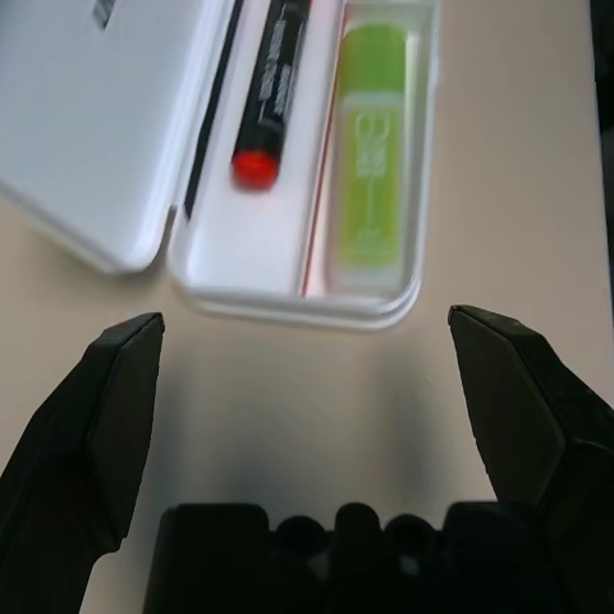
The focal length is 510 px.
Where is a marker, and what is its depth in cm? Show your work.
Position in the image: (260, 143)
Endpoints: (250, 88), (292, 97)
Apparent size = √((292 − 250)² + (97 − 88)²) = 43 px
Physical size ≈ 1.6 cm
Depth = focal length × physical size ÷ apparent size = 510 × 1.6 ÷ 43 = 19.0 cm
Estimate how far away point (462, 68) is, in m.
0.203
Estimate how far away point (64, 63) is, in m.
0.149
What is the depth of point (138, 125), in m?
0.177
